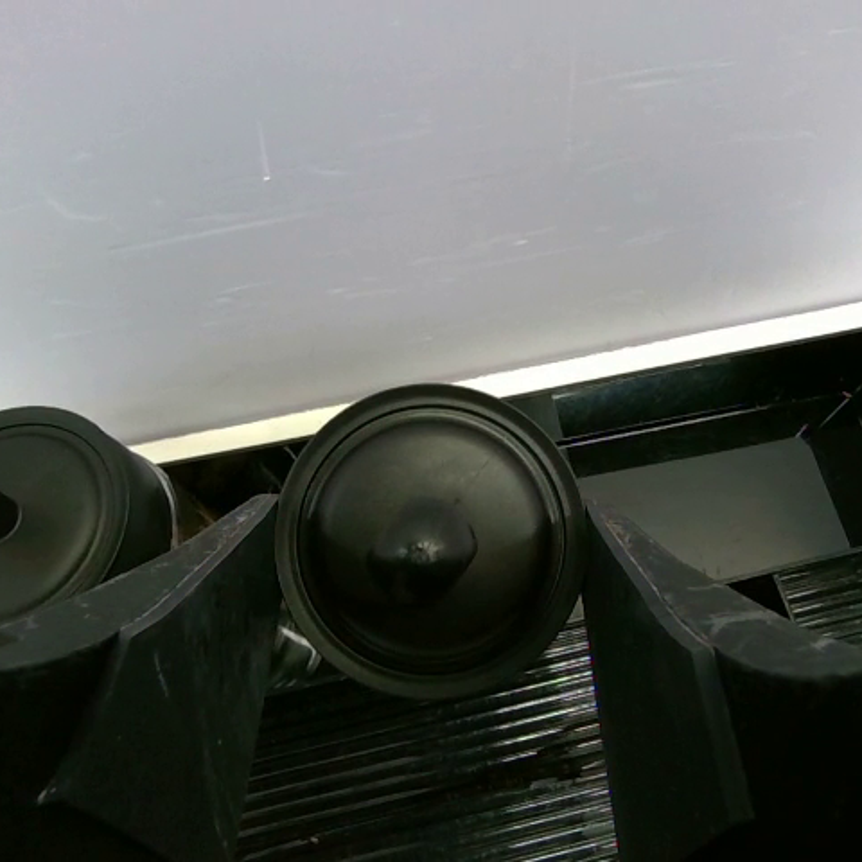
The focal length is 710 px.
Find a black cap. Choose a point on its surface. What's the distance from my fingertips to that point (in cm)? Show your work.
Where the fingertips would meet: pixel (433, 517), depth ≈ 14.9 cm
Black cap: pixel (406, 582), depth ≈ 11.7 cm
Ahead = object depth - fingertip depth = 11.7 - 14.9 = -3.2 cm
Right of the fingertips ≈ -0.3 cm
Down from the fingertips ≈ 0.7 cm
Straight-line distance = √(ahead² + right² + down²) = √((-3.2)² + (-0.3)² + 0.7²) = 3.3 cm
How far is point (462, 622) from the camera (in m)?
0.119
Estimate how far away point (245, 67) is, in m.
0.167
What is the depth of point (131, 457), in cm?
18.1
